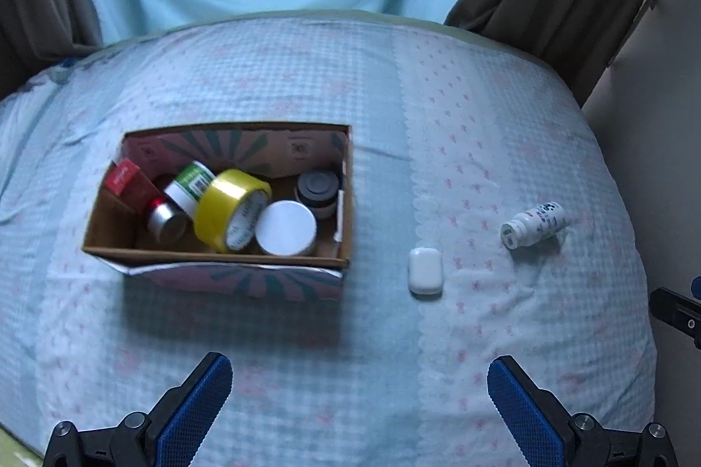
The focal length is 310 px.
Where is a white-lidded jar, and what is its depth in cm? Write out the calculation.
Location: (286, 226)
Endpoints: (255, 228), (317, 228)
Apparent span = 317 - 255 = 62 px
Real span: about 6.9 cm
Depth = focal length * real span / apparent span = 310 * 6.9 / 62 = 34.5 cm
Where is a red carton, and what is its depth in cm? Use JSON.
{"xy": [126, 185], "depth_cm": 25.5}
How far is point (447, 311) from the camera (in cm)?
35.6
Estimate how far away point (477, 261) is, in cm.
38.2
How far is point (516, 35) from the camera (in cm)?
57.1
